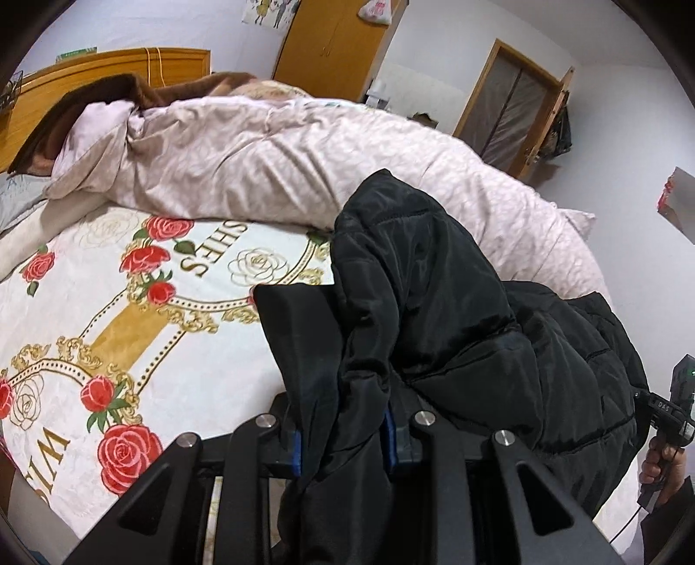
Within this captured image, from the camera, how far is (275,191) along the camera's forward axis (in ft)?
1.60

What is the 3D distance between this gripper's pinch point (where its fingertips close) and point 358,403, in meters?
0.06

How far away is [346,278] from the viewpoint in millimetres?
97

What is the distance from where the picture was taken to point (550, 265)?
52.1cm

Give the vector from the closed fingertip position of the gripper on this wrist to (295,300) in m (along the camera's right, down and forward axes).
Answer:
(-0.017, -0.034, -0.038)

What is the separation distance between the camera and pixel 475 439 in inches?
2.71

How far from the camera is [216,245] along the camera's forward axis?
0.45 m

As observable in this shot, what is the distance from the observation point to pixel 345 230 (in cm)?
12.0

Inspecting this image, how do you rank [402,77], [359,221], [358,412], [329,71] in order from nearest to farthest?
[358,412], [359,221], [329,71], [402,77]

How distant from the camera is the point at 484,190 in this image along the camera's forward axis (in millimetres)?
539

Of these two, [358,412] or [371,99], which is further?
[371,99]

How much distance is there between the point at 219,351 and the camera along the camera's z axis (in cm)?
31.6

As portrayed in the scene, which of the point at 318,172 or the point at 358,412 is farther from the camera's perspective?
the point at 318,172

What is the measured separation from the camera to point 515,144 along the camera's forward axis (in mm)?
2213

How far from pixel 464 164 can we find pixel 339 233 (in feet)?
2.04

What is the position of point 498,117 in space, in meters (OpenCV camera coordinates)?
(1.715, -2.004, 2.093)

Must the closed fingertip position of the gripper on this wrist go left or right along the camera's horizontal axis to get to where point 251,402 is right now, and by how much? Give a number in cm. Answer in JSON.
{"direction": "left", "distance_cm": 10.8}

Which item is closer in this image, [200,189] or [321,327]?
[321,327]

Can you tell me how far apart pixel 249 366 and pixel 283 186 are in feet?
1.14

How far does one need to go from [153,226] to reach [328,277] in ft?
1.25

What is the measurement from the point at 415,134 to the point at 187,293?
62.9 centimetres

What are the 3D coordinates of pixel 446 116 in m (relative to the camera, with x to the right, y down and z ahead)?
(1.023, -1.817, 2.069)

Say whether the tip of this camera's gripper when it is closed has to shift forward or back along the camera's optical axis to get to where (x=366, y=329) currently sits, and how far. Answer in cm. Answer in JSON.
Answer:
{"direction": "back", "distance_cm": 4.3}

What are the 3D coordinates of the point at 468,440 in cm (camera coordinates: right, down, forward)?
(3.9, 4.5, 6.8)

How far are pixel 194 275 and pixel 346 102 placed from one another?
1.818 feet

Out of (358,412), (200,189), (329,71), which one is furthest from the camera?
(329,71)

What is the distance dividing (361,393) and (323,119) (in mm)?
640
